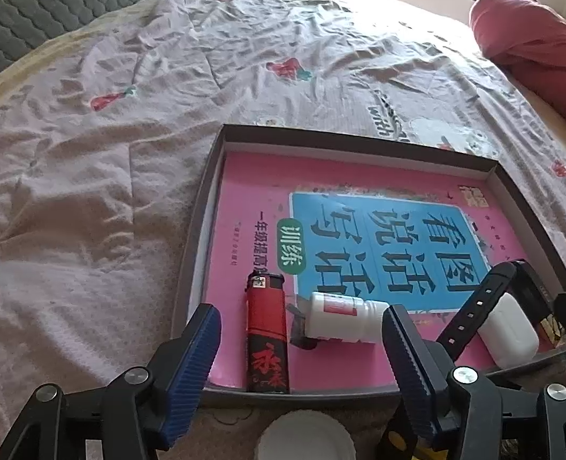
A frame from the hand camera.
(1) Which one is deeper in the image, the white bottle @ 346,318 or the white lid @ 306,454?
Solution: The white bottle.
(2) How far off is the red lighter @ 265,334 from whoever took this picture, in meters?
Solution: 0.180 meters.
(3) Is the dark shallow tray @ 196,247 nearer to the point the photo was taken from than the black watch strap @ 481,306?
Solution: No.
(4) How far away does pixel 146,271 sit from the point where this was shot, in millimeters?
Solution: 211 millimeters.
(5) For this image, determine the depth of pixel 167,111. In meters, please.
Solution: 0.338 meters.
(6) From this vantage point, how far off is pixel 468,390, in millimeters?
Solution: 65 millimeters.
